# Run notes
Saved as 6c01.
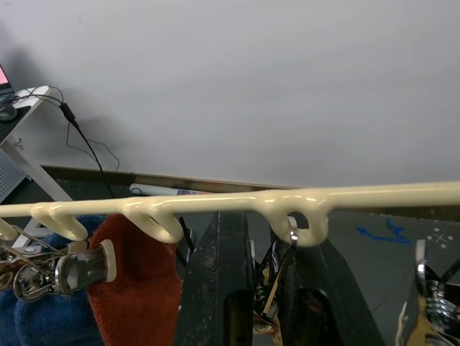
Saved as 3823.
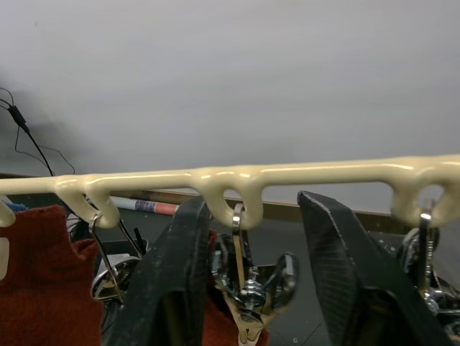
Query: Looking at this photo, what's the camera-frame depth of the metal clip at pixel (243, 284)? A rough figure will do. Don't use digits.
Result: eleven centimetres
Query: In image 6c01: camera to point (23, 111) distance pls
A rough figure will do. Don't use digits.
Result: ninety-one centimetres
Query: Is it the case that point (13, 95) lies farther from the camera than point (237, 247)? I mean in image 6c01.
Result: yes
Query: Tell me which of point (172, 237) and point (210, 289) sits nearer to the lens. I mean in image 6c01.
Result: point (210, 289)
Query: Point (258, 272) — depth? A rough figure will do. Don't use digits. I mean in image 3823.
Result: eleven centimetres
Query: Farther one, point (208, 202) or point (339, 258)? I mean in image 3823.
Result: point (208, 202)
